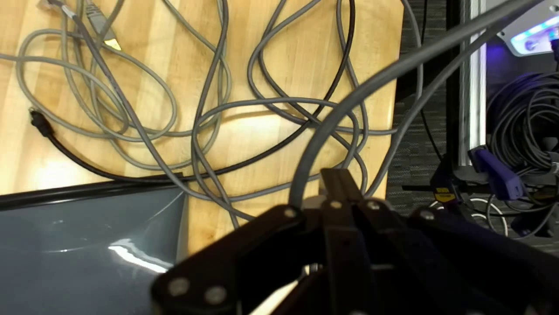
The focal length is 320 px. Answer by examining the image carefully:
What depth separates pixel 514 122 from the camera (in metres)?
0.47

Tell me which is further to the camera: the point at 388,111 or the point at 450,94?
the point at 450,94

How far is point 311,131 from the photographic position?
36.5 centimetres

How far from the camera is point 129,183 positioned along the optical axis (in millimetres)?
337

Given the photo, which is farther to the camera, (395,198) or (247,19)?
(395,198)

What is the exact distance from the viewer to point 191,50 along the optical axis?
0.36 m

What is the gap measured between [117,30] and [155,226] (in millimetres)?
219

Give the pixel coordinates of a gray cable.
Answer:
(306, 160)

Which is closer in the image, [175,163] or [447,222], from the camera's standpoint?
[447,222]

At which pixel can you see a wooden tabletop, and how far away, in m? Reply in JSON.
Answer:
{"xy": [48, 168], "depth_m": 0.333}

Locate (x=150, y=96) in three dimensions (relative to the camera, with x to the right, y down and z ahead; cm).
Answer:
(-14.1, -6.7, 35.0)

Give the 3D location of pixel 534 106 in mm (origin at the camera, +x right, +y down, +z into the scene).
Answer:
(373, -75, 470)

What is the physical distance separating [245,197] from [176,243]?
0.279 ft

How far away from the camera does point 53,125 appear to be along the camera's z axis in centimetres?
34.0

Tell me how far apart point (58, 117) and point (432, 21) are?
1.46 metres

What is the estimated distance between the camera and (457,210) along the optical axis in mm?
564

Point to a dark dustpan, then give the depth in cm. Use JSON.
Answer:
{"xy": [78, 253], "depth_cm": 32.3}

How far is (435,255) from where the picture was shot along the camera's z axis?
0.09 m

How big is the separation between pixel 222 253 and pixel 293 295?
0.081ft

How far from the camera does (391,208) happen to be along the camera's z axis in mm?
126
